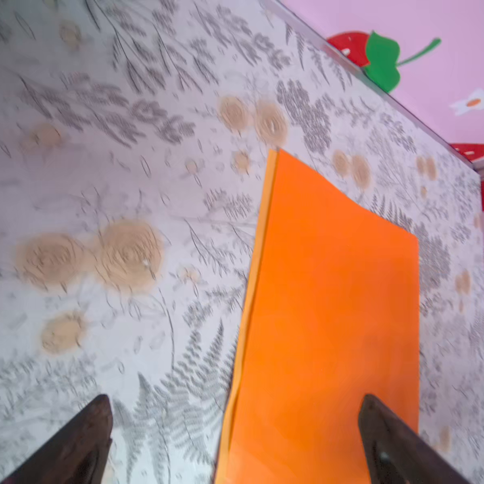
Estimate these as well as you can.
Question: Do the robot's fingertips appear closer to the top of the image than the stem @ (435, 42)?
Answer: No

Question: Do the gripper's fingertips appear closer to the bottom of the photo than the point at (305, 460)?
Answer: No

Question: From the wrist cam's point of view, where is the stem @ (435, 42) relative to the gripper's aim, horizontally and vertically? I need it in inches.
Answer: right by 9.7, up by 6.1

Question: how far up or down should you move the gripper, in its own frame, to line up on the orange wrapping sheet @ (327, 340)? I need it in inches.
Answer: down by 4.3

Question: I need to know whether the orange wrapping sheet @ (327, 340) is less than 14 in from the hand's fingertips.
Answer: Yes

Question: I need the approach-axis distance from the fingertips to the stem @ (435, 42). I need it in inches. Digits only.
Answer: 13.3

